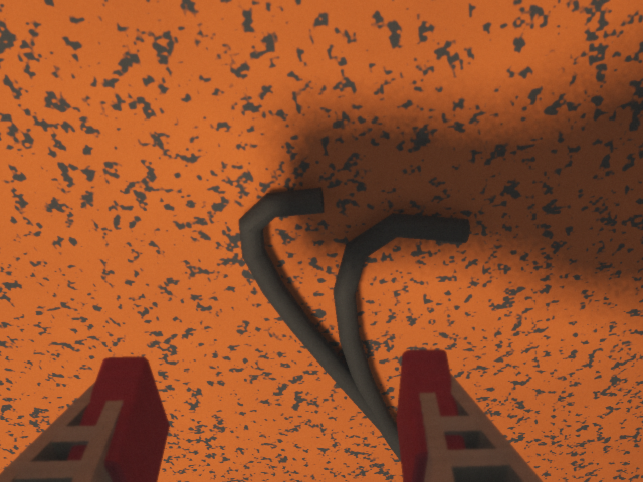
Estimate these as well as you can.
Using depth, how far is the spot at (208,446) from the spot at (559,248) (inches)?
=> Around 6.1in.
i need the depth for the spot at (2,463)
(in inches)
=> Around 9.8in.
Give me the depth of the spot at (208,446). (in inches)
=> Around 9.5in.
